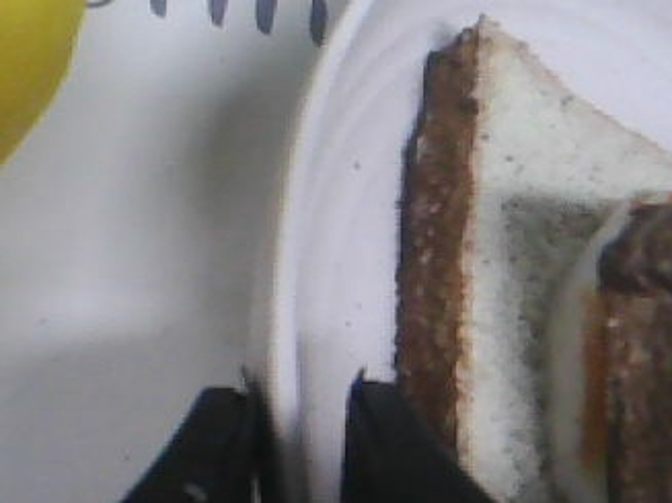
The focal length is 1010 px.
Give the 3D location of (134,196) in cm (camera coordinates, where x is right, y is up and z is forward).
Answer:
(-3.3, 0.9, 16.6)

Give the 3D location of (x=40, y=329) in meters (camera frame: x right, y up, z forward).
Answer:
(-0.045, -0.012, 0.152)

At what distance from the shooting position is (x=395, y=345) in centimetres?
16.5

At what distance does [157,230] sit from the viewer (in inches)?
6.57

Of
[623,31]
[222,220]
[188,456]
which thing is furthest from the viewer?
[623,31]

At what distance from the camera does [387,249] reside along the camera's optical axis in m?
0.170

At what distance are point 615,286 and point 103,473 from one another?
0.267 ft

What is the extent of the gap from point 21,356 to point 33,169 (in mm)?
30

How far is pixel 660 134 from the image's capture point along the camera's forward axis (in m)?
0.227

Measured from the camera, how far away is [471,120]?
0.546 feet

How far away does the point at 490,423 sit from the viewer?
0.154m

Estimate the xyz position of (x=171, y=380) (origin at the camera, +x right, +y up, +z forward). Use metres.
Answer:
(-0.026, -0.021, 0.162)

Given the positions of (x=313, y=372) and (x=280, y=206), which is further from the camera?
(x=313, y=372)

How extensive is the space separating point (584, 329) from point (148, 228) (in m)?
0.071

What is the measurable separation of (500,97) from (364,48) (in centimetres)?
2.4

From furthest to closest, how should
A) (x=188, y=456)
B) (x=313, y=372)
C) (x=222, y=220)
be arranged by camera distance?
(x=222, y=220), (x=313, y=372), (x=188, y=456)

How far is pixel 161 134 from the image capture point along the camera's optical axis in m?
0.172

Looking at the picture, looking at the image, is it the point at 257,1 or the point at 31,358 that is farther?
the point at 257,1

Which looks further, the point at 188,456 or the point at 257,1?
the point at 257,1

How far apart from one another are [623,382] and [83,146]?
0.091 metres

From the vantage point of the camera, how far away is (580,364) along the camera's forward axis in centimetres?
15.4

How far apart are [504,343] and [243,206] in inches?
2.03

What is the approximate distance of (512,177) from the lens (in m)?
0.167
